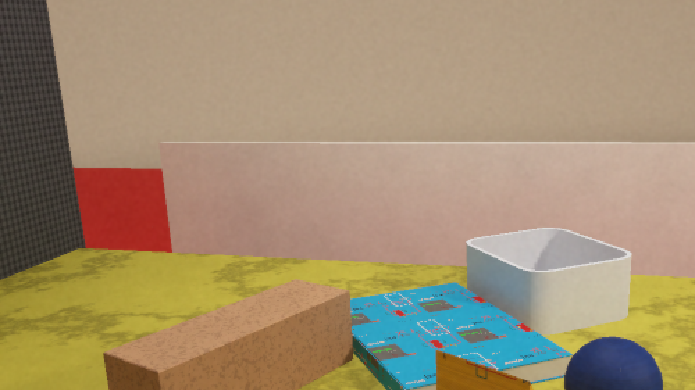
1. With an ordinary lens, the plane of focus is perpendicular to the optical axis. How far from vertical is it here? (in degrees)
Roughly 11°
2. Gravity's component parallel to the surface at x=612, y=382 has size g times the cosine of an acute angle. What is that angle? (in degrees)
Roughly 27°
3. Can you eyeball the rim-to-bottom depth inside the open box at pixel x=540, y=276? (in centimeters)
Roughly 5.8 centimeters
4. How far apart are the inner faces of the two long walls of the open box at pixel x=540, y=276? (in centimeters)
Roughly 11.6 centimeters
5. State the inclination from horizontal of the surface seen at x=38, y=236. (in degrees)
Roughly 90°
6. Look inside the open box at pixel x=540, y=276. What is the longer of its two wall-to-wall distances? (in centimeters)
Roughly 13.4 centimeters
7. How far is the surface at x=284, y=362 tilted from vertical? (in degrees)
Roughly 0°
